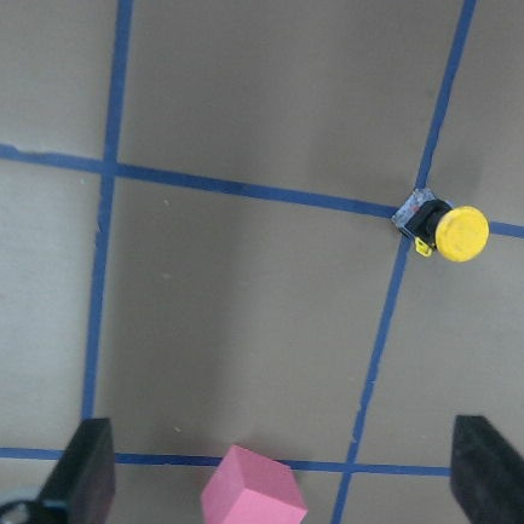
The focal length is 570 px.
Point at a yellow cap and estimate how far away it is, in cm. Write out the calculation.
Position in the image: (464, 226)
Edge pixels: (462, 207), (462, 260)
Apparent span = 260 − 207 = 53 px
Actual span ≈ 3.7 cm
Depth = focal length × actual span ÷ apparent span = 570 × 3.7 ÷ 53 = 39.8 cm
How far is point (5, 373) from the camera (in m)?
0.44
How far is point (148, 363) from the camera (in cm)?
45.9
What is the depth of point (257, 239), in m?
0.44
